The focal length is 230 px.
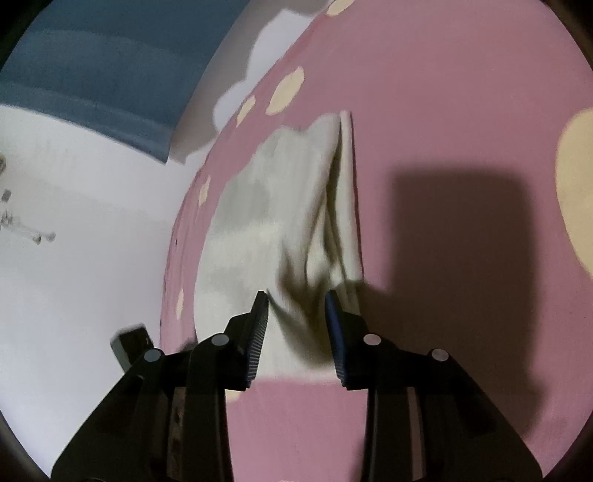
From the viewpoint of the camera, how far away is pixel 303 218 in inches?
5.70

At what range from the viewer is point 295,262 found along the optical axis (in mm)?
137

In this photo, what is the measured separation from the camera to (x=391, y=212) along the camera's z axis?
136 mm

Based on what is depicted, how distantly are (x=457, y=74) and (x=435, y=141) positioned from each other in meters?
0.068

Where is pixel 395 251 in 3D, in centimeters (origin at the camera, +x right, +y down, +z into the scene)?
(5.8, 0.8, 12.7)

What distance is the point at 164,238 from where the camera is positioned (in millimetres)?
1193

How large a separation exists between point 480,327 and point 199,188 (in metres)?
0.798

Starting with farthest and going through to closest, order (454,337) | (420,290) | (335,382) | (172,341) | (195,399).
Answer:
(172,341) > (335,382) > (420,290) > (454,337) > (195,399)

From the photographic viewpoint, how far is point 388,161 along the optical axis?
0.482ft

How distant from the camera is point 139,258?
1052 millimetres

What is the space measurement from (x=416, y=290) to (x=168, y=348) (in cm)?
80.1

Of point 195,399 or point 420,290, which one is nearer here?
point 195,399

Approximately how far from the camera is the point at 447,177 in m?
0.108

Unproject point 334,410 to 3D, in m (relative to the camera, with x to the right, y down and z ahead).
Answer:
(0.025, 0.114, 0.120)

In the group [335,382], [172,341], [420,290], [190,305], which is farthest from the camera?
[172,341]

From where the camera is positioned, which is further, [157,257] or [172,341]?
[157,257]

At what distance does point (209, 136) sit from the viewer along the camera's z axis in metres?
0.770

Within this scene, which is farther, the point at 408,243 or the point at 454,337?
the point at 408,243

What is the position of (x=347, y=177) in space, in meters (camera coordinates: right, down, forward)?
(0.039, -0.048, 0.169)

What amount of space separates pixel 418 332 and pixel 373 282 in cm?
4.3

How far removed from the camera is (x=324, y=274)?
134 mm

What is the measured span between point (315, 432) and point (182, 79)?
29.67 inches

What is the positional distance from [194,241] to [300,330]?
1.761 ft
